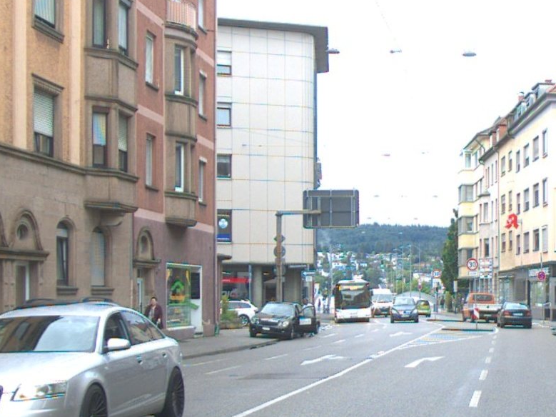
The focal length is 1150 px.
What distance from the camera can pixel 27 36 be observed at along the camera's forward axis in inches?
1184

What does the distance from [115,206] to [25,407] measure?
23.2 meters

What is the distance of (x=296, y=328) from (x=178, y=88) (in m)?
11.3

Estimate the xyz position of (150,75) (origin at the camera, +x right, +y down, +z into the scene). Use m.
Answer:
(-4.23, -4.26, 40.21)

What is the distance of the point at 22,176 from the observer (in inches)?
1165

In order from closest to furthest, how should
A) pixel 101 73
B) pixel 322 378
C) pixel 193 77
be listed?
1. pixel 322 378
2. pixel 101 73
3. pixel 193 77

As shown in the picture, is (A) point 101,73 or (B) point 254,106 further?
(B) point 254,106

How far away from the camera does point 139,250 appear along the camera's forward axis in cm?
3788

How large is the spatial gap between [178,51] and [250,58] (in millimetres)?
31827

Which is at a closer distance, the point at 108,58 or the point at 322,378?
the point at 322,378

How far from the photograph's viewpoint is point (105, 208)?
3398 centimetres

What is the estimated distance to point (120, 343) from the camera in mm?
12533

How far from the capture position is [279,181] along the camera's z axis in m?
73.4

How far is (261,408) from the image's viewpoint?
16600 millimetres

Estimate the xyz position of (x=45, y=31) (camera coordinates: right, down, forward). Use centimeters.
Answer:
(-590, -430, 3102)

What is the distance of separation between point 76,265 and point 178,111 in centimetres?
1004

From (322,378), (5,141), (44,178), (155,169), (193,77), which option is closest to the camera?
(322,378)

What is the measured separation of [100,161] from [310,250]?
39.6 meters

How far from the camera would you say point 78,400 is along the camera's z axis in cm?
1134

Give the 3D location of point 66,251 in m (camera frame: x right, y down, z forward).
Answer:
(-5.82, 1.17, 33.00)

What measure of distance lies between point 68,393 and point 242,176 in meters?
61.6

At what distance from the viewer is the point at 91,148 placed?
111ft

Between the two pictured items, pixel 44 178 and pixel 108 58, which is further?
pixel 108 58
